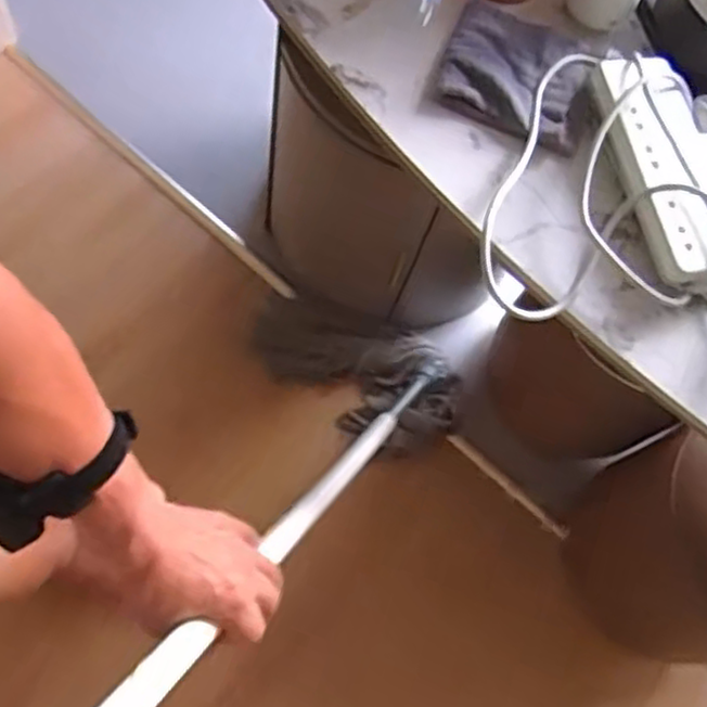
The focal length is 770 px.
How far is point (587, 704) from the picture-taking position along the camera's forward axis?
4.139 feet

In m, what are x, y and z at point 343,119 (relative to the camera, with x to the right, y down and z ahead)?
(-0.013, -0.293, 0.932)

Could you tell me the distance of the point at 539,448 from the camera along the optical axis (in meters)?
1.392

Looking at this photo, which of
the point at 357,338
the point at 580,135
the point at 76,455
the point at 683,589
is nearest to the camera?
the point at 76,455

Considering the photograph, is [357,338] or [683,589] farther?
[357,338]

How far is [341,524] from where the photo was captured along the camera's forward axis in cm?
132.9

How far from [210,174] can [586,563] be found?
1.070 metres

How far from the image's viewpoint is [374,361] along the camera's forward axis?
133.8cm

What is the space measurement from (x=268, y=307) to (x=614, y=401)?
2.082ft

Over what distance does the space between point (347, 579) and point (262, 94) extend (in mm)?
989

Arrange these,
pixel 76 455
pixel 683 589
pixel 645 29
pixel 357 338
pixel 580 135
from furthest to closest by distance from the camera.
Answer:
1. pixel 357 338
2. pixel 683 589
3. pixel 645 29
4. pixel 580 135
5. pixel 76 455

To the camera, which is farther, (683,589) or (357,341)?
(357,341)

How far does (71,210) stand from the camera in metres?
1.364

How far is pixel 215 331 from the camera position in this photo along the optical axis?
1.365m

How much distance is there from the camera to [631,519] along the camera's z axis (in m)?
1.262

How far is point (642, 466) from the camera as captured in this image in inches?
50.28

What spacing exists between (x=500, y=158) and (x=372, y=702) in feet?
3.101

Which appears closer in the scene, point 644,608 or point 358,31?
point 358,31

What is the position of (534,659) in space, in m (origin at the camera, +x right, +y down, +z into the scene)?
(0.290, 0.486, 1.284)

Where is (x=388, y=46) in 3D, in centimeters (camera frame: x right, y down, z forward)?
(3.5, -30.3, 72.7)

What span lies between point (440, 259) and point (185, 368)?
1.583 feet

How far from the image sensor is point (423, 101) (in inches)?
28.00

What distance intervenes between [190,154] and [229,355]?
1.791 feet
